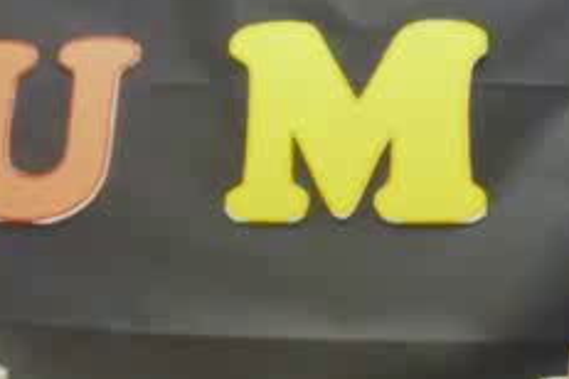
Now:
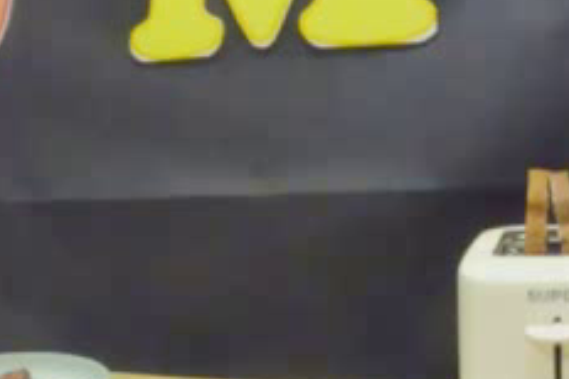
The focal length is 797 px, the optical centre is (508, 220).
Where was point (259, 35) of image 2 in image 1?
[340, 208]
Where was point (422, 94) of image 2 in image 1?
[473, 264]
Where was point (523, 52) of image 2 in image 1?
[553, 233]
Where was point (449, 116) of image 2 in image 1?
[495, 283]
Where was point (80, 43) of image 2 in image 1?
[176, 197]
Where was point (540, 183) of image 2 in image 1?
out of view
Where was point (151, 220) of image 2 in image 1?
[248, 352]
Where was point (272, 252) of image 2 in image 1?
out of view
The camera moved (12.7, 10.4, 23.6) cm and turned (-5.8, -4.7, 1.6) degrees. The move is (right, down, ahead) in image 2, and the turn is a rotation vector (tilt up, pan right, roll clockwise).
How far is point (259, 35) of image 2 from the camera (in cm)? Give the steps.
In image 1: (340, 208)
Lens distortion: too large to triangulate
Depth ≈ 77.7 cm
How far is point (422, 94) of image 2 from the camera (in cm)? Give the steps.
In image 1: (473, 264)
Lens distortion: too large to triangulate
Depth ≈ 78.1 cm
